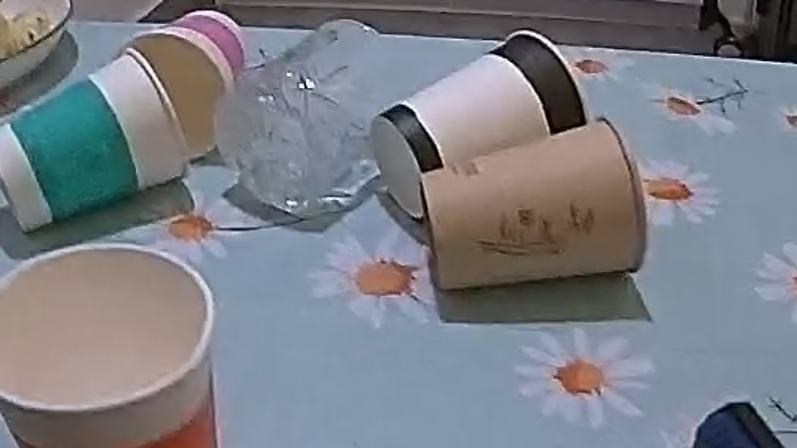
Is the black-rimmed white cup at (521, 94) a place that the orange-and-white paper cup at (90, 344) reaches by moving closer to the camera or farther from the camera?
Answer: farther
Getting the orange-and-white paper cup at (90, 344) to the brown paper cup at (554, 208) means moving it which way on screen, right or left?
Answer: right
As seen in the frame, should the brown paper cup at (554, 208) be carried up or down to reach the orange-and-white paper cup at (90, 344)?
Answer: down
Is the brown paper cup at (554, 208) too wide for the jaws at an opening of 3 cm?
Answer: yes
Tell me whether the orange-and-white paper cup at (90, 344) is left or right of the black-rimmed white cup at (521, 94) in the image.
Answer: left
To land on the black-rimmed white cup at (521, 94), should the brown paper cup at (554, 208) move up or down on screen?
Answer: up
